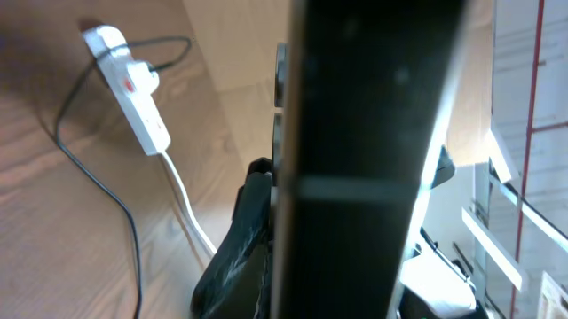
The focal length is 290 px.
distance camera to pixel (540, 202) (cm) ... 332.3
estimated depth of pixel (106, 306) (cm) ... 35.8
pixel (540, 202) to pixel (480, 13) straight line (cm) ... 370.3
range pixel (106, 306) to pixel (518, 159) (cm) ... 394.7
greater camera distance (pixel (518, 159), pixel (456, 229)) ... pixel (456, 229)
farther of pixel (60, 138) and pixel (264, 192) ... pixel (60, 138)
